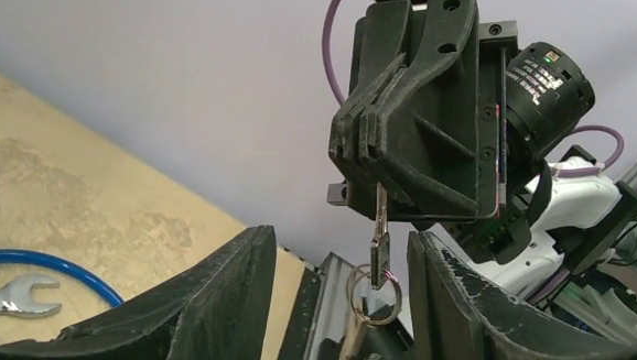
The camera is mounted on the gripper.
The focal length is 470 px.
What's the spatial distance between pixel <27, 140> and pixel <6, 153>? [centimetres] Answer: 4.4 cm
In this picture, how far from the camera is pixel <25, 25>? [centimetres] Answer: 74.6 cm
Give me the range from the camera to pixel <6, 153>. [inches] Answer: 24.0 in
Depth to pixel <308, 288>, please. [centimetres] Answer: 73.1 cm
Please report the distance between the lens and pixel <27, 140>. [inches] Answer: 25.5 in
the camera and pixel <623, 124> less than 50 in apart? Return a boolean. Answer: true
